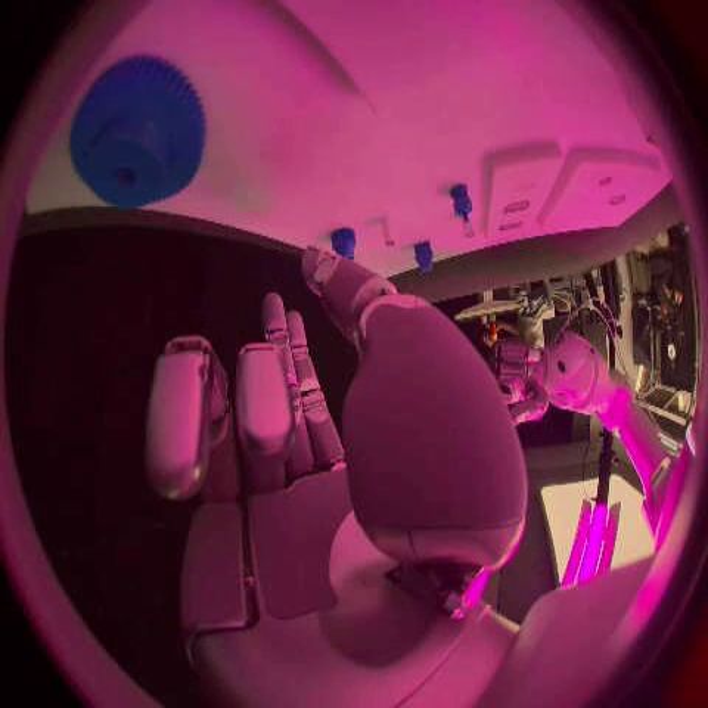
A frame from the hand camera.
The distance from the camera to pixel (483, 233) is 18 cm.
Of pixel (362, 139) and pixel (488, 214), the one in front from the camera's view is pixel (362, 139).
The depth of pixel (514, 230) is 15 cm.
